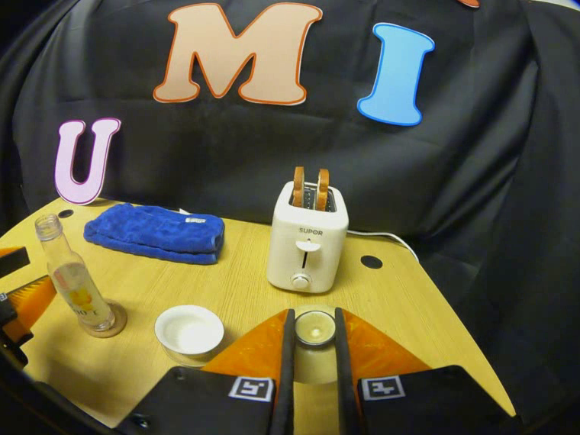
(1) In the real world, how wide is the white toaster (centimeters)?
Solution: 11.6 cm
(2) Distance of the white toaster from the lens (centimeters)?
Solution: 37.3 cm
